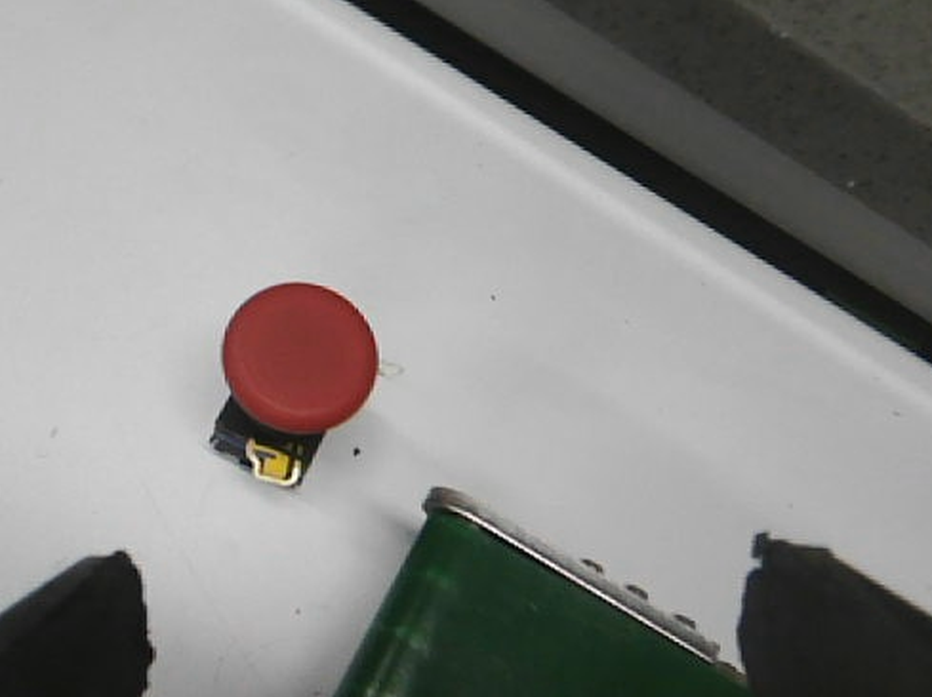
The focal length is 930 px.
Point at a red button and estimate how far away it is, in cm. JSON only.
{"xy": [300, 353], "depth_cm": 23.0}
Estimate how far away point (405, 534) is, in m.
0.30
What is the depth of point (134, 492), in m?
0.28
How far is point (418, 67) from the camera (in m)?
0.35
